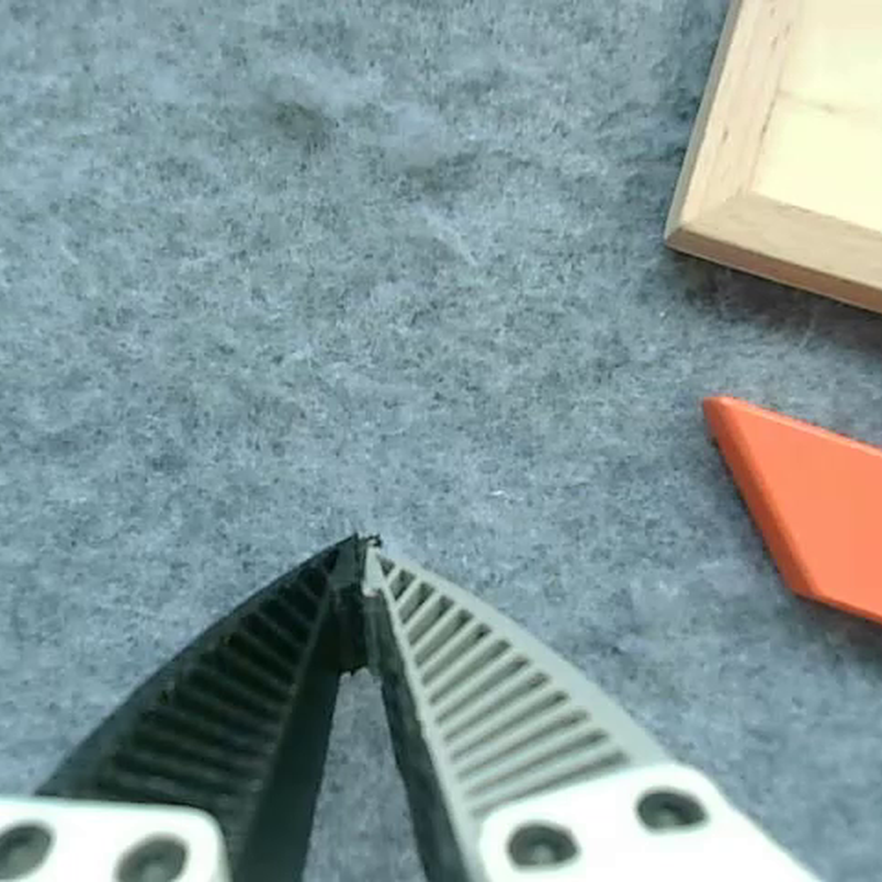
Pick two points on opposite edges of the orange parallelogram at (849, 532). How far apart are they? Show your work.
Actual span ≈ 2.5 cm
Opposite edges: (826, 603), (879, 448)
Span in the image = √((879 − 826)² + (603 − 448)²) = 164 px
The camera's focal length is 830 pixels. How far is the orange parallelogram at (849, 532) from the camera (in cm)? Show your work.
Depth = focal length × actual span ÷ span in the image = 830 × 2.5 ÷ 164 = 12.7 cm
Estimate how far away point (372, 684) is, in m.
0.131
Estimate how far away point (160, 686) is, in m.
0.095
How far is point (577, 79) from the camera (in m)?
0.140
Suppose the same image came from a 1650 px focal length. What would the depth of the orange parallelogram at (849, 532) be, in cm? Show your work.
Depth = focal length × actual span ÷ span in the image = 1650 × 2.5 ÷ 164 = 25.2 cm
